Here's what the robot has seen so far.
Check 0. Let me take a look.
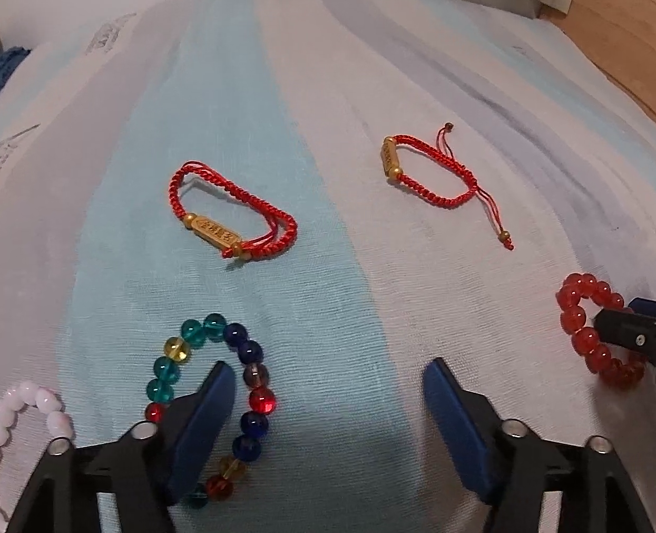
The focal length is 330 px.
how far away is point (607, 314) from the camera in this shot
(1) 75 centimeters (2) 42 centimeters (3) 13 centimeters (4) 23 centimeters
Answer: (3)
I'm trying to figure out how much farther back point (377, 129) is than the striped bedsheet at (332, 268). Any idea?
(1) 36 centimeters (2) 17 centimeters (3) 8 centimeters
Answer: (3)
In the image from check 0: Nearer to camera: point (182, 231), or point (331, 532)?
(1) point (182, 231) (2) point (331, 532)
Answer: (2)
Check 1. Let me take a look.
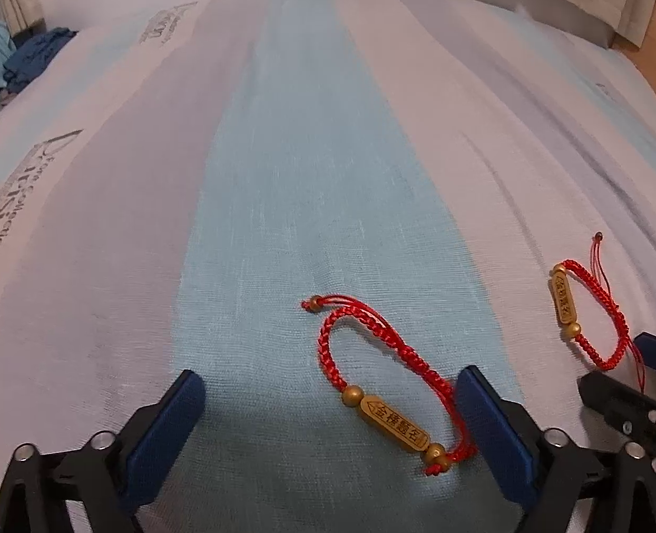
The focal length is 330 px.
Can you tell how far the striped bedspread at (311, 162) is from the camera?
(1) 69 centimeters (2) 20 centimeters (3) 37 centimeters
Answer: (2)
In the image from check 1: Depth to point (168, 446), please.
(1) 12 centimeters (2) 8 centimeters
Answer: (2)
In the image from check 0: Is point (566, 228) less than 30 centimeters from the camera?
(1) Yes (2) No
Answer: (1)
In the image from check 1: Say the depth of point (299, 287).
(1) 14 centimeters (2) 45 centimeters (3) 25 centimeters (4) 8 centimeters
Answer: (1)
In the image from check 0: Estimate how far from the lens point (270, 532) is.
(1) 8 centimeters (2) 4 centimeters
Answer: (1)
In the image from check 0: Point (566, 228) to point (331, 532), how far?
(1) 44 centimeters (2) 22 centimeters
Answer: (2)
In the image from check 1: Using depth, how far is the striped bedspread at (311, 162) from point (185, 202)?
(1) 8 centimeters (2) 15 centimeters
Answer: (1)
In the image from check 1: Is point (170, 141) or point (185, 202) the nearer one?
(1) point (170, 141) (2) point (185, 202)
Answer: (2)
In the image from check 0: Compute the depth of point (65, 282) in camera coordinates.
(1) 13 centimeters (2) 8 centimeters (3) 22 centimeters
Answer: (1)
